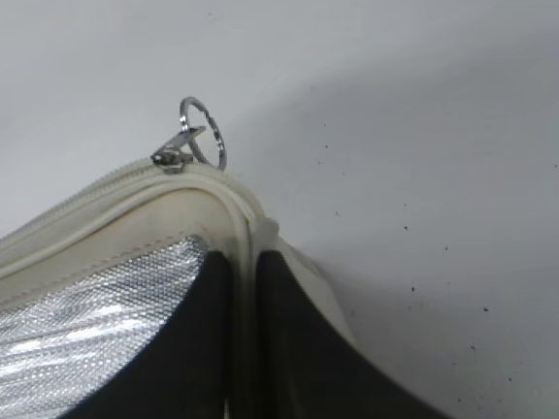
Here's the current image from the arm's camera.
(1) Where does the bag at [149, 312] sit, left or right, with respect to the gripper?
Solution: left
